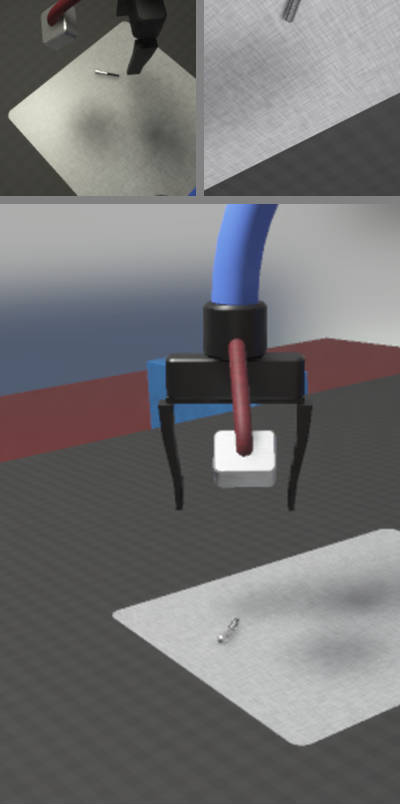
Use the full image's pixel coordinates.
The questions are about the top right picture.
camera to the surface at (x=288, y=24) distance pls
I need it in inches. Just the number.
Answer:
7.7
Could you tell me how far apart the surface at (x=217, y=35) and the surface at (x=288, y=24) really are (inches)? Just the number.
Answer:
1.8
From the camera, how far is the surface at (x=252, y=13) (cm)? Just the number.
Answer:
18.7
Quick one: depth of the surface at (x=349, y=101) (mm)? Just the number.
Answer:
243
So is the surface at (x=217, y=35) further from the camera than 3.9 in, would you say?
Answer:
Yes.
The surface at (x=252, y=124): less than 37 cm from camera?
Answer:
Yes.
